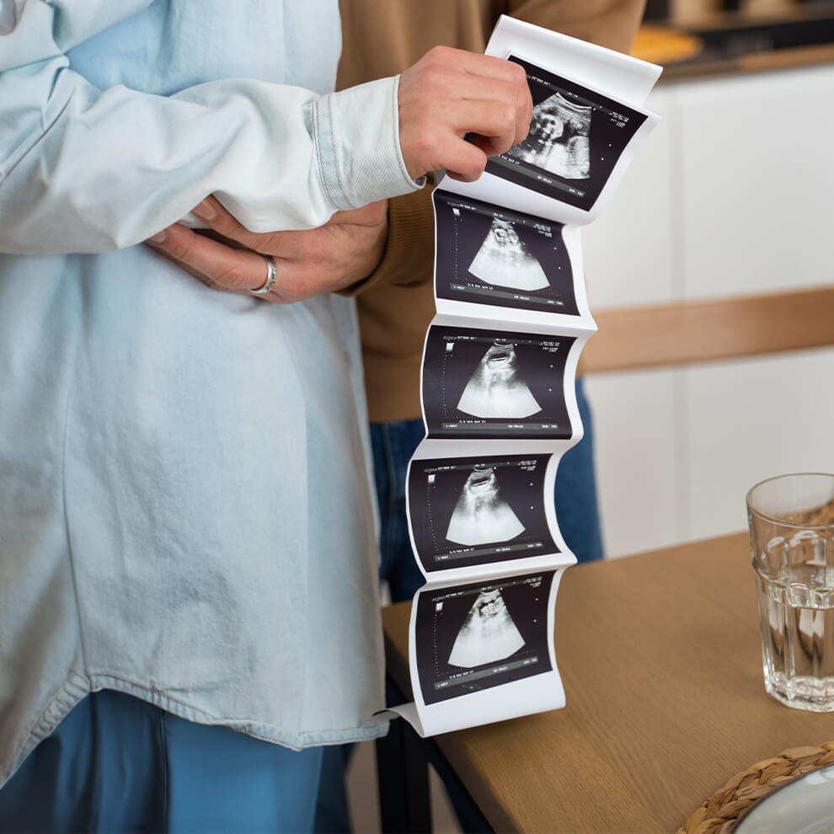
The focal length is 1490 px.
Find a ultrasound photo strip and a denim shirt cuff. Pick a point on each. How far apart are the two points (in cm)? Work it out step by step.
Ultrasound photo strip: pixel (509, 386), depth ≈ 113.4 cm
Denim shirt cuff: pixel (360, 145), depth ≈ 109.2 cm
Offset in the image plane ≈ 20.8 cm
Depth offset = 113.4 - 109.2 = 4.2 cm
Total distance = √(offset in the image plane² + depth offset²) = √(20.8² + 4.2²) = 21.2 cm
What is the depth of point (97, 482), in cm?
113.0
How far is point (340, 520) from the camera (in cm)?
123.2
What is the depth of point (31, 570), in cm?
113.8
